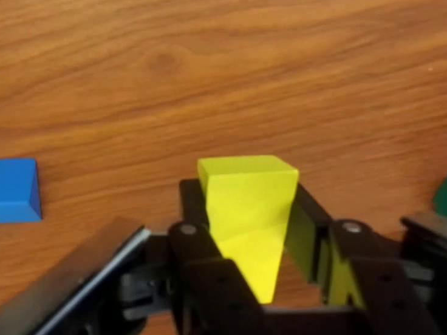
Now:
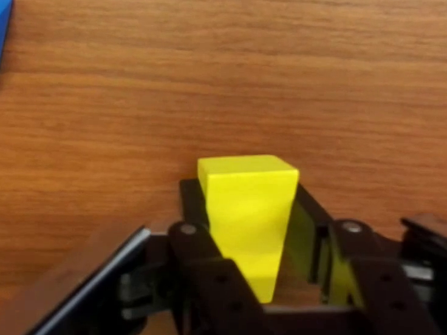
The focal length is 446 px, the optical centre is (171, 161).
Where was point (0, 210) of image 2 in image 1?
hidden
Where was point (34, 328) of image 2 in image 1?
on the gripper
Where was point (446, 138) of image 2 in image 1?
[329, 170]
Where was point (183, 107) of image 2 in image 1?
[161, 195]
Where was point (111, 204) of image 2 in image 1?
hidden
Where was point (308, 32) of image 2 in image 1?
[225, 131]
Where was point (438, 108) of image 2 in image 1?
[319, 154]
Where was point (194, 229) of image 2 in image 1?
on the gripper
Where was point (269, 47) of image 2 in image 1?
[204, 146]
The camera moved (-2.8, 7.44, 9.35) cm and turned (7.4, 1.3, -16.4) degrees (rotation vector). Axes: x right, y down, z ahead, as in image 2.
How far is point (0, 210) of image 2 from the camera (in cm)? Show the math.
Same point in image 1: hidden, so can't triangulate
Depth by eye ≈ 19.0 cm
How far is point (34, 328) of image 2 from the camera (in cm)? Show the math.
Same point in image 1: it moves with the camera, so can't triangulate
Depth by eye ≈ 8.7 cm
